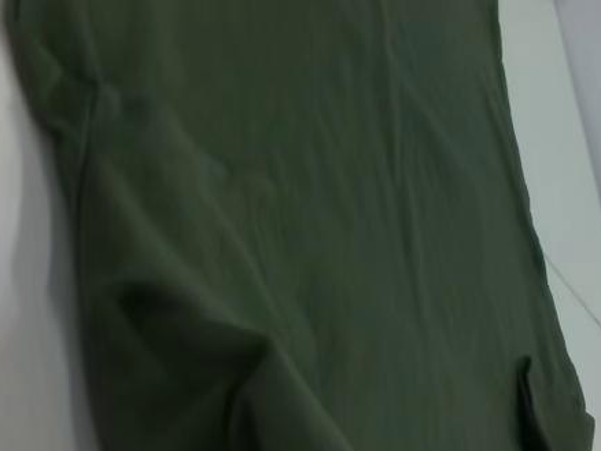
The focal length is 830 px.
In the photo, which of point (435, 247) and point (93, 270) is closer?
point (93, 270)

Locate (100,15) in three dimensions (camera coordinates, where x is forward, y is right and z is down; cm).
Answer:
(24.4, -5.7, -6.0)

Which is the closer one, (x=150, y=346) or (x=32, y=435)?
(x=32, y=435)

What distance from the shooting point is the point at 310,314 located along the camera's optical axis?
0.306 meters

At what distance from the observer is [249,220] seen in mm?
289

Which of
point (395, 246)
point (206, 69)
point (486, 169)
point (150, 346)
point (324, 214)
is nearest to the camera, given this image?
point (150, 346)

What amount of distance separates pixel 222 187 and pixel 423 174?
0.729 feet

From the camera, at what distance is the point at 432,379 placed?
394 millimetres

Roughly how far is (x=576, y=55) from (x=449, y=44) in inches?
24.87

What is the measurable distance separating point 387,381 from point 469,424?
92 millimetres

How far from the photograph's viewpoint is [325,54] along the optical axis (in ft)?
1.322

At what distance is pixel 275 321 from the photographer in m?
0.274

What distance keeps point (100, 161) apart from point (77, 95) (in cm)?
2.0

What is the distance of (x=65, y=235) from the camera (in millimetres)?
214

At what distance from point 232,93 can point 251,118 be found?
0.044 ft

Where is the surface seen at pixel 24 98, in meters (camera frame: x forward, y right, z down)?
(0.217, -0.071, -0.033)

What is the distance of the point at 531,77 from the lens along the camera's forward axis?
34.74 inches

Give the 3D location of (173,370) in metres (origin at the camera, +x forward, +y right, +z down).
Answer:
(0.213, -0.033, 0.038)

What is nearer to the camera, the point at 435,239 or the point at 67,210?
the point at 67,210

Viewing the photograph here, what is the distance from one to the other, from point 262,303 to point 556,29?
100.3 cm

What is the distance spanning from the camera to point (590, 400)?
0.696 meters

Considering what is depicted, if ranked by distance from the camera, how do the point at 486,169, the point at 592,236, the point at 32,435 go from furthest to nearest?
the point at 592,236 > the point at 486,169 > the point at 32,435

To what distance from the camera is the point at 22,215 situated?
20.2cm
